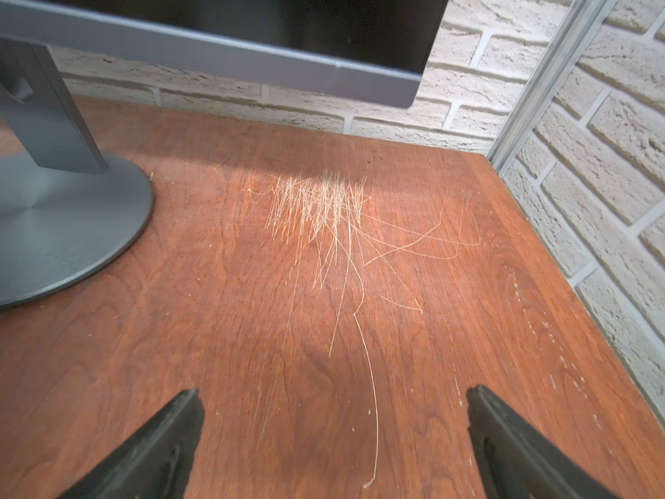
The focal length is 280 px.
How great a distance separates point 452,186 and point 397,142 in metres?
0.12

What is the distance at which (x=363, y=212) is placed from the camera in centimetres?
33.6

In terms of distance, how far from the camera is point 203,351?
21.0 centimetres

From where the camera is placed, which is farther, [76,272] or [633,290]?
[633,290]

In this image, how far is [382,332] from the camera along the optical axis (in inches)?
9.55

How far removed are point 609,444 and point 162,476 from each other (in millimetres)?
307

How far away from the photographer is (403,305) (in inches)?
10.37

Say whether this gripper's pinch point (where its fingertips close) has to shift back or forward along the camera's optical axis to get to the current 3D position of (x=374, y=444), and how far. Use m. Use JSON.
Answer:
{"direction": "forward", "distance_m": 0.095}

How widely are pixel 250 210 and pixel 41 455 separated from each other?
0.731 ft

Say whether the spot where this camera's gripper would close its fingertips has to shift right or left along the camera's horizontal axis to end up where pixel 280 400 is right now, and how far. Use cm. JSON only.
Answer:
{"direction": "left", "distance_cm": 3.8}

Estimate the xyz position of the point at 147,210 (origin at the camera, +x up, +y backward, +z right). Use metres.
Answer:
(0.035, -0.271, -0.178)

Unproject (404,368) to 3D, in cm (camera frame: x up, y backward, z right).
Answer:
(-8.9, -22.6, 5.8)

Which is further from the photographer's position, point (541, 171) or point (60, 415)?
point (541, 171)

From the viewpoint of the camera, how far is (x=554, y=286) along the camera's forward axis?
1.036ft

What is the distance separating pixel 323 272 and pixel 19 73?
295 millimetres

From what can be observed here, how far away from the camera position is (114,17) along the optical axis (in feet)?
0.39

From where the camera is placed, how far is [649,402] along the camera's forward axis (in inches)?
11.32

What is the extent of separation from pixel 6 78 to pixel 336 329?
0.34 metres

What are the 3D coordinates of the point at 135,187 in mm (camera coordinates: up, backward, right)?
(59, -288, -202)

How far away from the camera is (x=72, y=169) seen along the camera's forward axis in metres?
0.29

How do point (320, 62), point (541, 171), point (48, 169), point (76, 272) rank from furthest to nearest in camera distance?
point (541, 171) → point (48, 169) → point (76, 272) → point (320, 62)

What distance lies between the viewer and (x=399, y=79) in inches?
5.05

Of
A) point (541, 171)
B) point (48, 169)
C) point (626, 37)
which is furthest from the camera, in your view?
point (541, 171)

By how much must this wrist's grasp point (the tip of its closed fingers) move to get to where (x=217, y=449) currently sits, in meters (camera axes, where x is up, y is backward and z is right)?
(-0.067, -0.080, -0.073)

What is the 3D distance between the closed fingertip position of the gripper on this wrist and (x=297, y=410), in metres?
0.12

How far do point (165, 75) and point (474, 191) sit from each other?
48.3cm

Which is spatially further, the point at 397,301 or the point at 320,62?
the point at 397,301
